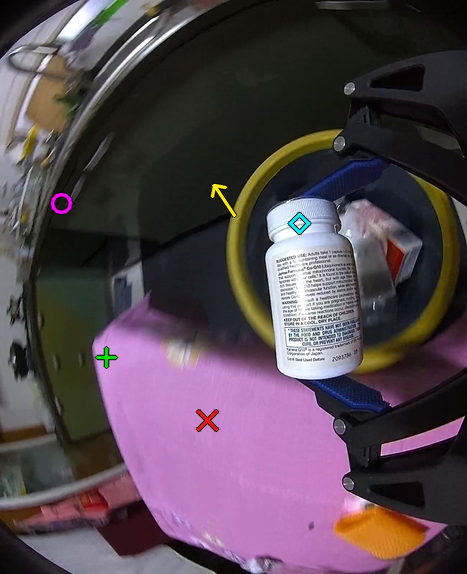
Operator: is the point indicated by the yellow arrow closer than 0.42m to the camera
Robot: no
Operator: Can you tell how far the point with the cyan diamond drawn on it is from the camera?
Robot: Looks like 0.089m.
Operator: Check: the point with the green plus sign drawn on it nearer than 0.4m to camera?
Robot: yes
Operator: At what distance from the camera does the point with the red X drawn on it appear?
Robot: Depth: 0.193m.
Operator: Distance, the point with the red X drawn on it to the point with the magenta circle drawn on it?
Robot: Approximately 0.730m.
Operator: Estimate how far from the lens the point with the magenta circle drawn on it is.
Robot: Depth: 0.500m.
